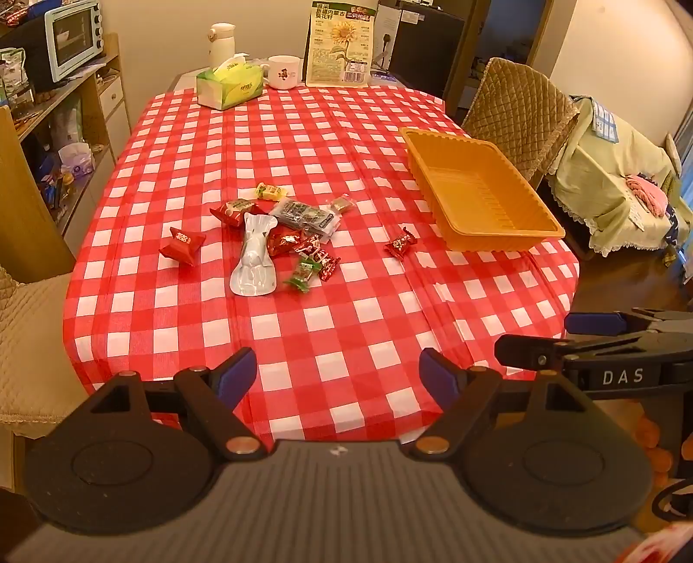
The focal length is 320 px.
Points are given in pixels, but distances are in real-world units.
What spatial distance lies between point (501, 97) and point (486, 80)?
10.3 cm

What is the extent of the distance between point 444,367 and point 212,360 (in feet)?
0.82

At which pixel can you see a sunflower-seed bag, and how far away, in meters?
[340, 43], 0.743 meters

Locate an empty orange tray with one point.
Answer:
(533, 225)

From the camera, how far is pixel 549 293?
0.42 meters

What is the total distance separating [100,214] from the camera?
0.38 metres

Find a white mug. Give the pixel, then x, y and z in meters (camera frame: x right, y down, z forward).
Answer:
(284, 72), at (-0.138, -0.518, 0.707)

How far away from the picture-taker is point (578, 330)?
21.5 cm

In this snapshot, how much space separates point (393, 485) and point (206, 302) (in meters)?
0.32

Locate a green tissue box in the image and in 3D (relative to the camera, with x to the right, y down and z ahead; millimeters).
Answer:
[230,87], at (-239, -414, 603)

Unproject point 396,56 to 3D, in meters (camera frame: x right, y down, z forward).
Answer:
(0.241, -0.894, 1.097)

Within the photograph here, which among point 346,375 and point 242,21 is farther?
point 242,21

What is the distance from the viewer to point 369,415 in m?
0.28

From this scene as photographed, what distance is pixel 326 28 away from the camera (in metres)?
0.70

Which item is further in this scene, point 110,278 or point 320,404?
point 110,278

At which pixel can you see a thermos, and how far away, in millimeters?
(222, 43), 630 millimeters

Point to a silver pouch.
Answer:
(256, 260)

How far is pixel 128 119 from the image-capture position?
4.145ft

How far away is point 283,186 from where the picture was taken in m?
0.48

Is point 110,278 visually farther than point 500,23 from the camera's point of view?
No

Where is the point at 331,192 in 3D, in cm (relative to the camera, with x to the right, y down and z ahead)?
(-1.0, -12.3, 48.2)

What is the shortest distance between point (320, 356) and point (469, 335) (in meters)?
0.17

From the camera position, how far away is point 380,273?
0.39 meters
